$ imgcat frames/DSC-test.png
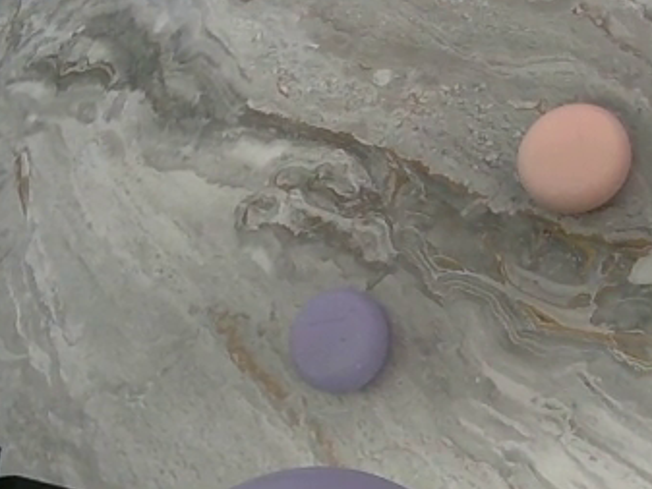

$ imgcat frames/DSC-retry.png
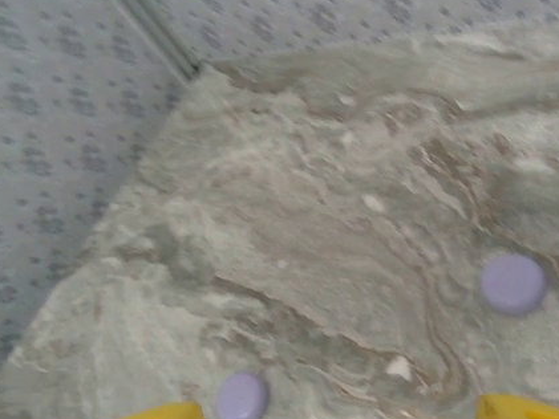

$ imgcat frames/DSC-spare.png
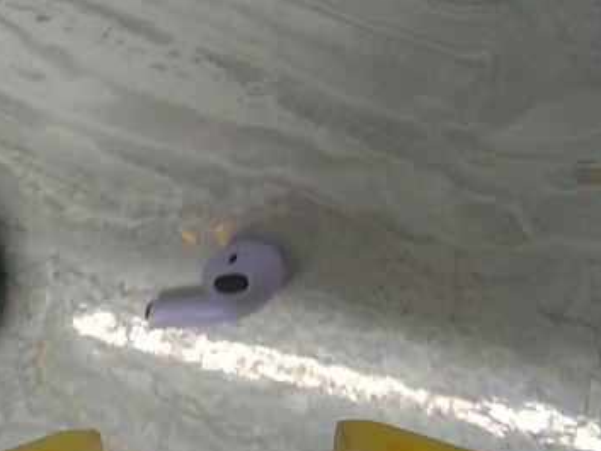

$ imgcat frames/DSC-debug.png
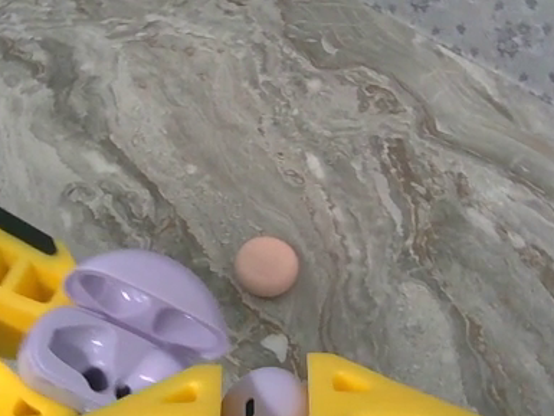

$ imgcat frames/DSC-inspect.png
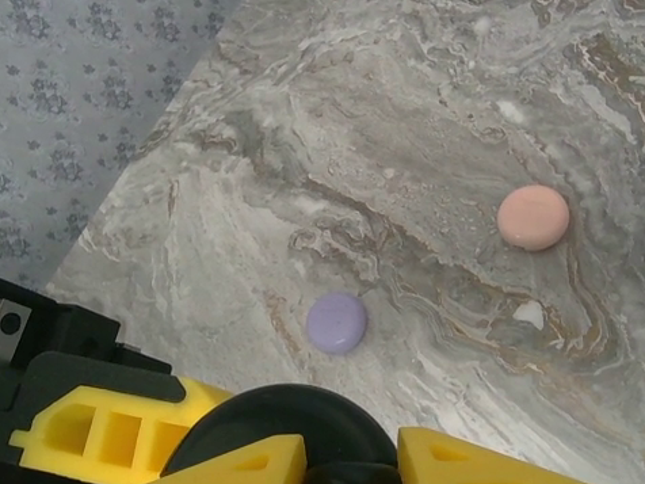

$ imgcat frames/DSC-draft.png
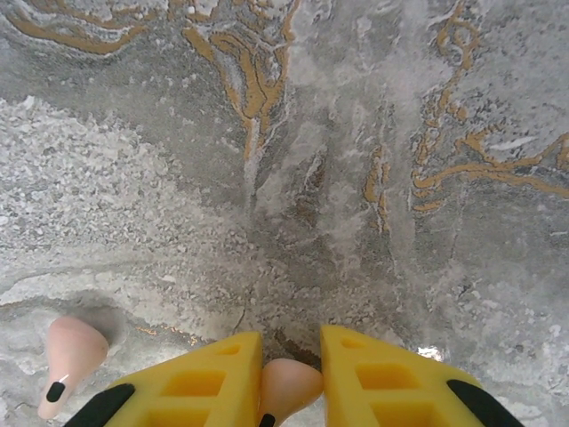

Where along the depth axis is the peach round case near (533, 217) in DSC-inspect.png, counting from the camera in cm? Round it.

37 centimetres

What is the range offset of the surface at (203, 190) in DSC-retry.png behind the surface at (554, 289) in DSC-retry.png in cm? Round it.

32 centimetres

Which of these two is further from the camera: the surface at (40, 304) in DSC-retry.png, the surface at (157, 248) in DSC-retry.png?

the surface at (40, 304) in DSC-retry.png

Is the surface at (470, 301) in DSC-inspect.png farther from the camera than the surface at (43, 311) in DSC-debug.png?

yes

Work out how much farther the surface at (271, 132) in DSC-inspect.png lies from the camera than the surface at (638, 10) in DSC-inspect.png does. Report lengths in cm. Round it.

15 centimetres

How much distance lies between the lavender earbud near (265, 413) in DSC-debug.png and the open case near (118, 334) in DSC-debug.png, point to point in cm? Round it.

8 centimetres

